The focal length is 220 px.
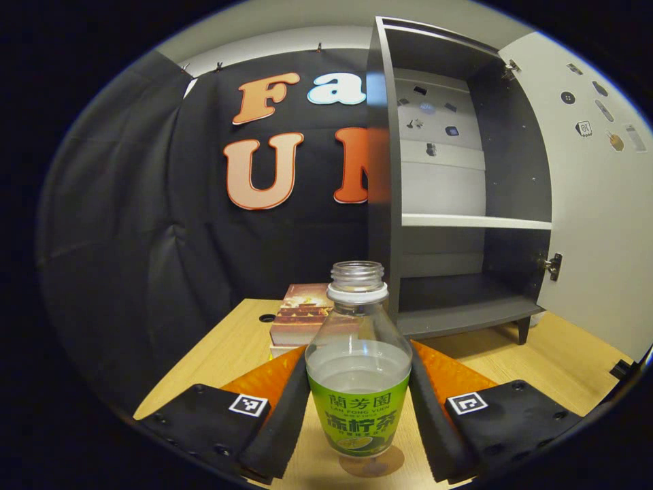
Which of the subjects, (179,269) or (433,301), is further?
(179,269)

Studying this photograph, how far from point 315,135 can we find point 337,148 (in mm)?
99

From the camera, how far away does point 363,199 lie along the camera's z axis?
2.269ft

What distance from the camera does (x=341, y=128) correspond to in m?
0.67

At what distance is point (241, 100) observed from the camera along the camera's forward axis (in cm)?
68.7

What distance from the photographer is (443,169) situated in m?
0.51

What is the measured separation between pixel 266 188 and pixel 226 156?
0.25 metres

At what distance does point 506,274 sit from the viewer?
1.367 ft

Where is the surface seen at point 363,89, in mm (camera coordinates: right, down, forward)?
(113, -686, 633)

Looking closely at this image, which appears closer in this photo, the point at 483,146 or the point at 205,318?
the point at 483,146

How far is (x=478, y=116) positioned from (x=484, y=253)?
1.678 feet

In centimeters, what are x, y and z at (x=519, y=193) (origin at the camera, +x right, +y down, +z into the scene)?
(45.4, -14.6, 35.6)

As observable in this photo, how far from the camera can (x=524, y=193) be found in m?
0.34

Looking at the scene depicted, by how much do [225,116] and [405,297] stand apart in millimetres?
1007

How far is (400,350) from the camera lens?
104 mm

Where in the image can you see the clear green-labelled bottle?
[358,381]

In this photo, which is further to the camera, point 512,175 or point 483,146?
point 483,146

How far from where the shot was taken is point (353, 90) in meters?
0.64
